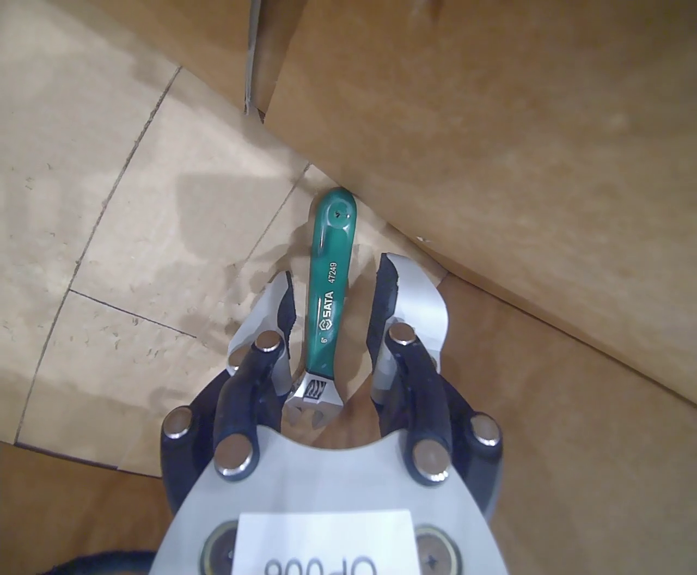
Depth estimate for the green wrench @ x=324, y=305, please. Approximately 14 cm
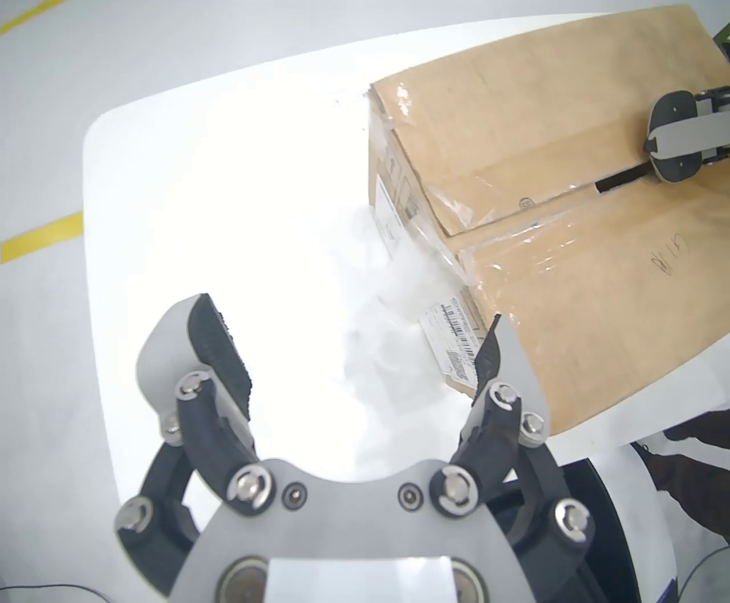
Depth estimate for the box @ x=542, y=114, please. Approximately 17 cm
